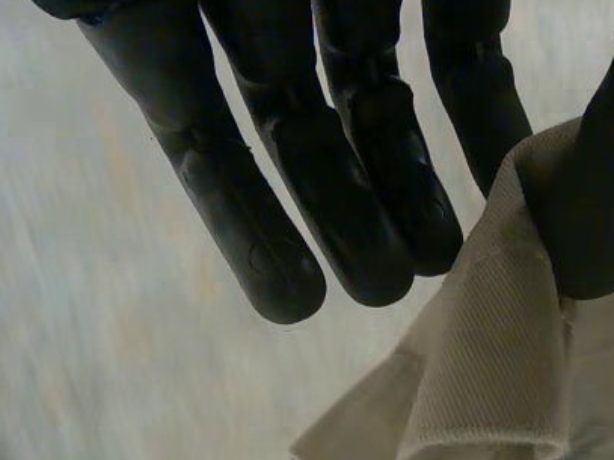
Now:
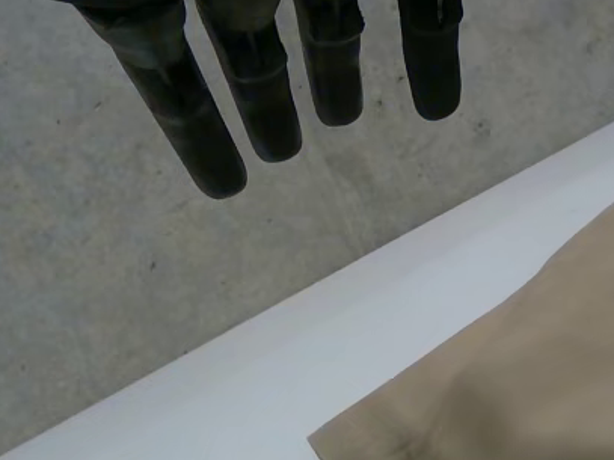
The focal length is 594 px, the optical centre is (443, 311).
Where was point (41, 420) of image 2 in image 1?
out of view
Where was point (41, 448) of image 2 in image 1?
out of view
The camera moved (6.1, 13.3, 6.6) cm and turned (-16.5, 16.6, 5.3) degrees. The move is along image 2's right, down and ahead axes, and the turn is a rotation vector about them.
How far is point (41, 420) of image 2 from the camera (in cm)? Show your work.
Same point in image 1: out of view, so can't triangulate
Depth by eye ≈ 60.6 cm
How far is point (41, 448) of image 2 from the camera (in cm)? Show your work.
Same point in image 1: out of view, so can't triangulate
Depth by eye ≈ 54.0 cm
